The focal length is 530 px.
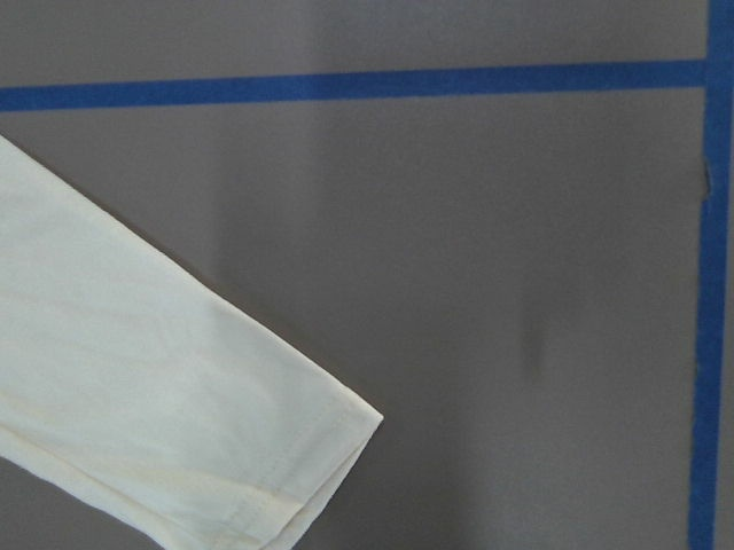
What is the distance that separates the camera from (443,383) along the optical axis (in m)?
0.212

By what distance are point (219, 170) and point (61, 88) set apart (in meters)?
0.075

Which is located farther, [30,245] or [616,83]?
[30,245]

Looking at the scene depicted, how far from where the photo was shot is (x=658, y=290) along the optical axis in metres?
0.200

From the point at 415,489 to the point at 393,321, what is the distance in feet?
0.230

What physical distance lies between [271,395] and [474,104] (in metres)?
0.140

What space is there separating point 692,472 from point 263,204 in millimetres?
198

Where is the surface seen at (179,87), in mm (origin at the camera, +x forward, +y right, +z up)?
(213, -76, 75)

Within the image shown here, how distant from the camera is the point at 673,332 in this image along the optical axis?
0.201 meters

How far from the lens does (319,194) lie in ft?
0.691

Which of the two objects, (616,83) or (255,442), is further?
(255,442)

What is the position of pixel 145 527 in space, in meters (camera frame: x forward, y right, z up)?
(0.225, -0.095, -0.108)

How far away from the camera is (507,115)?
0.201 m

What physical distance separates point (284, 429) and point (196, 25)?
166mm

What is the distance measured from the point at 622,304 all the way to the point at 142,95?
206mm

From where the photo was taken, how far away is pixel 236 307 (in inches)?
8.60

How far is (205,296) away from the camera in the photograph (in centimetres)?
21.8

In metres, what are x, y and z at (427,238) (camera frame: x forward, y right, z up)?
(0.208, 0.023, 0.013)

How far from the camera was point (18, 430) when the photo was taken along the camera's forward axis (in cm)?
23.0

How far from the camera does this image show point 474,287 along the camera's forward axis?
20.7cm
